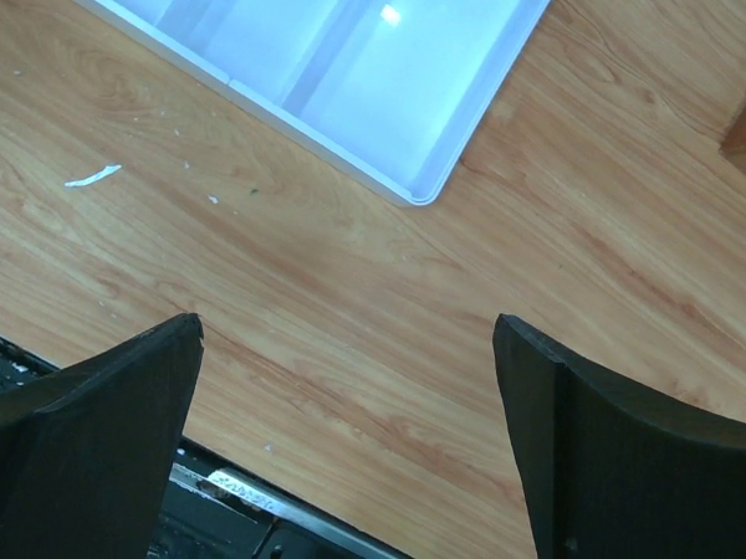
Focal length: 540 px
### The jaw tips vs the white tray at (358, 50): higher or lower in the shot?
lower

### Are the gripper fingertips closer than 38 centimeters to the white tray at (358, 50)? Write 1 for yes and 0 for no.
1

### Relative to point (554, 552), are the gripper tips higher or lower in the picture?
higher

